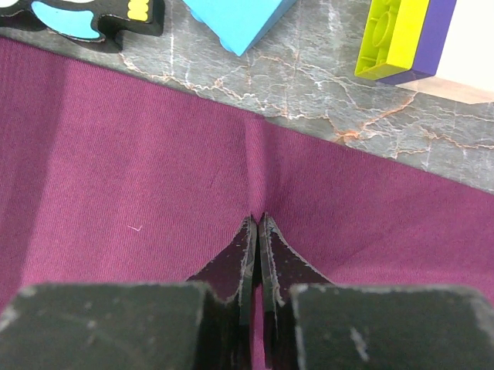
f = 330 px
forward distance from fingertips along the gripper's pointing direction to the yellow-green brick: 37 mm.
distance from camera to the blue block near 240,19: 119 mm.
sideways move to the blue block near 240,19: Left 6 mm.
TCP to the purple cloth near 110,171 along tool axis: 15 mm.
the purple cloth near 110,171 offset from gripper (L/R): Left 64 mm.
lateral gap from the jaws to the yellow-green brick: Right 48 mm.
